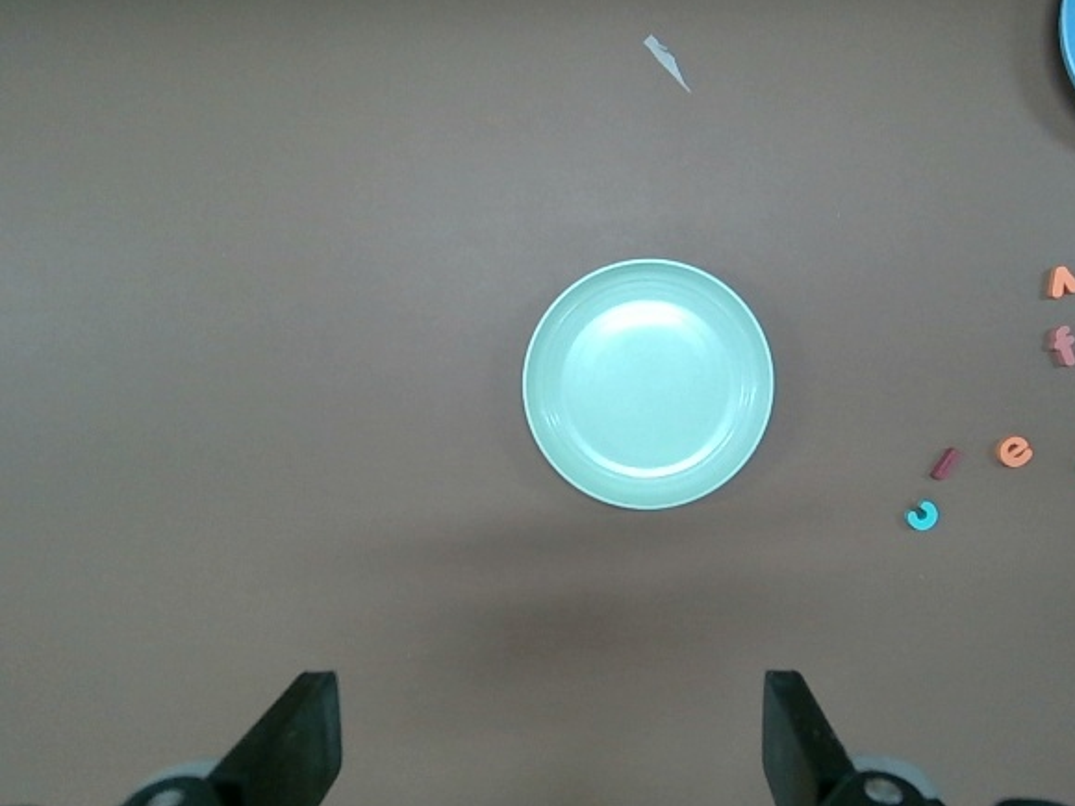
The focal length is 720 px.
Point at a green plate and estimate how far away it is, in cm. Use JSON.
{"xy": [649, 369], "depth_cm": 58.4}
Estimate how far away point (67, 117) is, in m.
0.57
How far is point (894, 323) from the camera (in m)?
0.59
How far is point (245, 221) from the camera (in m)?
0.58
